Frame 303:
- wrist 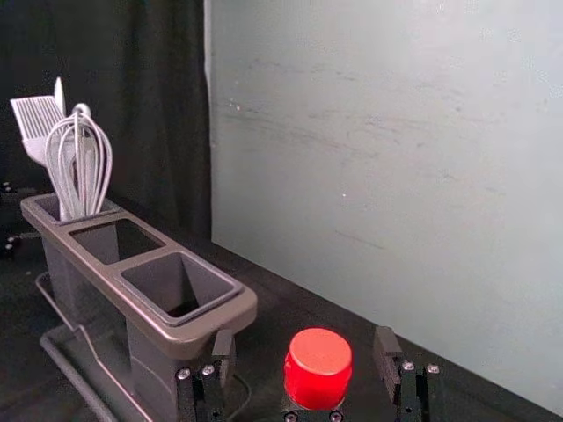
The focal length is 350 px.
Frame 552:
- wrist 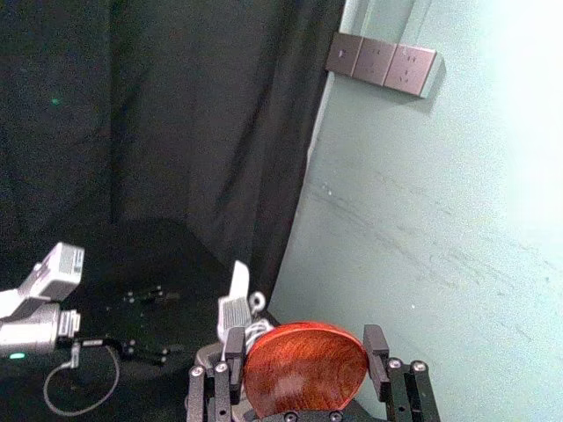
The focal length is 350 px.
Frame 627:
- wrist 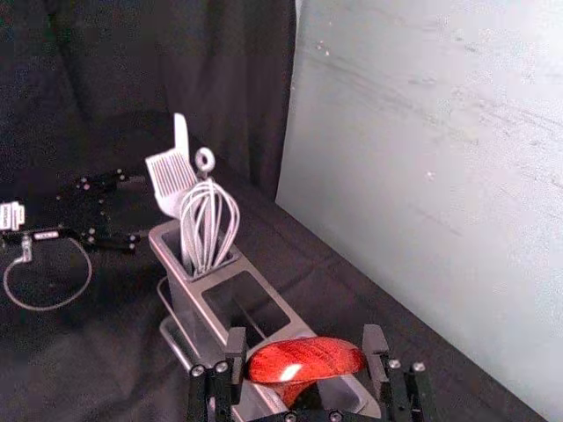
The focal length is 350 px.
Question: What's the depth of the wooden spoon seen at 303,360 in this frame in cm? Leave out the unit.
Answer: 15.4

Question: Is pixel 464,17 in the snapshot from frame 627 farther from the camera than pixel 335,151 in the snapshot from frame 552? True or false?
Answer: false

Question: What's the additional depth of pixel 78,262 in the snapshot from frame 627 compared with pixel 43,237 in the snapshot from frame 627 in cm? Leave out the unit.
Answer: 10.0

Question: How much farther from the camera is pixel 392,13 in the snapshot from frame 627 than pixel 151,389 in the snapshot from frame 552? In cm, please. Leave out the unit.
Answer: 14.4

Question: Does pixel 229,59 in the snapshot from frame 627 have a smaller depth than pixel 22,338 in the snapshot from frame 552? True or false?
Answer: false

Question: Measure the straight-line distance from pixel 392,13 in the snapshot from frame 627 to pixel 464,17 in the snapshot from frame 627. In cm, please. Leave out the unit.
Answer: 13.2

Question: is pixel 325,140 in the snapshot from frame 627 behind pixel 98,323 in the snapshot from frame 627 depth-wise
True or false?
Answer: true

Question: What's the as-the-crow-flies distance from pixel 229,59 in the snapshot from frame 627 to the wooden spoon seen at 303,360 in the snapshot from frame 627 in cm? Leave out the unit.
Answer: 80.6

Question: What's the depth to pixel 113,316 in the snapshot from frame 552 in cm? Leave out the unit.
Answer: 44.7

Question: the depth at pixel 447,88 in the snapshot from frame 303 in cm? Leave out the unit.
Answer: 57.9

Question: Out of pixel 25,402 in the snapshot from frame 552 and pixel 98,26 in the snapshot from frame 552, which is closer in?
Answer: pixel 25,402 in the snapshot from frame 552

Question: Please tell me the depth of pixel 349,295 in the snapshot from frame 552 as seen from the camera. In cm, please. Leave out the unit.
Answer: 92.7

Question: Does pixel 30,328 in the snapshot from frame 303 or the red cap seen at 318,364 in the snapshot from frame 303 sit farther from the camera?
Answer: pixel 30,328 in the snapshot from frame 303

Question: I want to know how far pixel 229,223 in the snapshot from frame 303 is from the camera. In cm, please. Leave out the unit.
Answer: 99.8

